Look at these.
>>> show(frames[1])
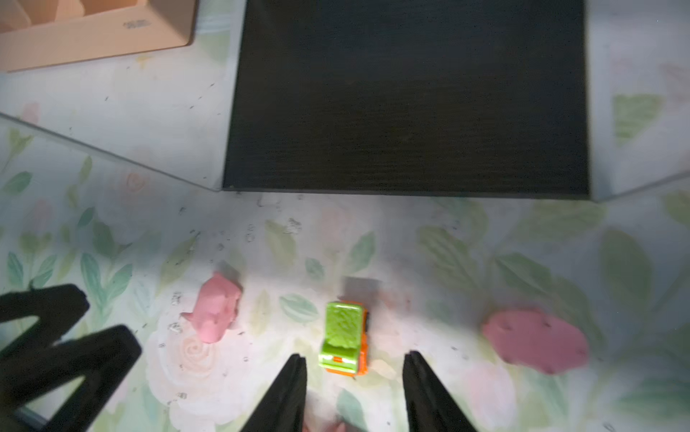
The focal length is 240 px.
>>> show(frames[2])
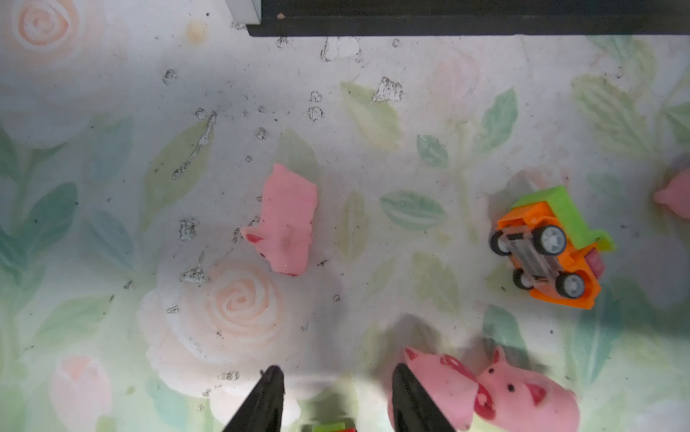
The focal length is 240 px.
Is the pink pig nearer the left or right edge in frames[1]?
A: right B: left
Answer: B
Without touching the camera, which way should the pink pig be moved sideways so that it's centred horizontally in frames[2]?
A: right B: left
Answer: B
